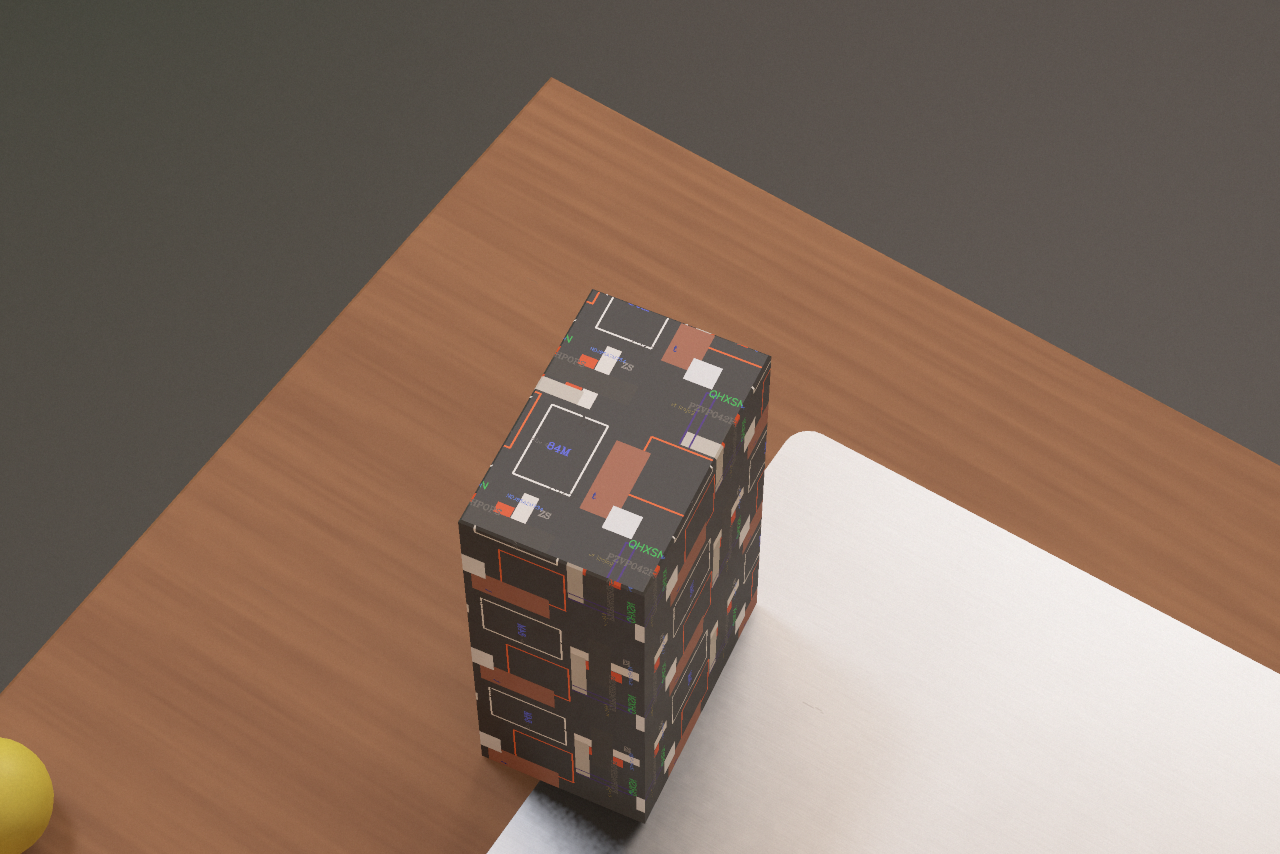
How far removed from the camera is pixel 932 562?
1125 mm

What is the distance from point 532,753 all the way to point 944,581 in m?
0.170

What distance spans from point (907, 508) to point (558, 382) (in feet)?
0.692

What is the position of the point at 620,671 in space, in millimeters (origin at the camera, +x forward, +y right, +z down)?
(980, -6, 78)

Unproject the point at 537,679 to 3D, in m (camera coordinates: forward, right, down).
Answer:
(1.012, -0.034, 0.084)

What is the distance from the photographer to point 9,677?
1.822 meters

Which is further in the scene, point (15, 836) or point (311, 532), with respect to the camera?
point (311, 532)

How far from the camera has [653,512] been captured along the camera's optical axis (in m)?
0.948

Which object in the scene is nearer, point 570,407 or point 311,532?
point 570,407

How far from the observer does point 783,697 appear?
109.5 cm

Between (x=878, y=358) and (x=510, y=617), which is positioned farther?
(x=878, y=358)

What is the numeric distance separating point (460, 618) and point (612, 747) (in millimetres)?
108

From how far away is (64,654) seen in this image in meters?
1.106

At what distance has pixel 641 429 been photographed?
0.964m

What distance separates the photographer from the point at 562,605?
0.961 m

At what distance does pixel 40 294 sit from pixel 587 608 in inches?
43.01

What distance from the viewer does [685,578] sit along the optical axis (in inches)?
38.60
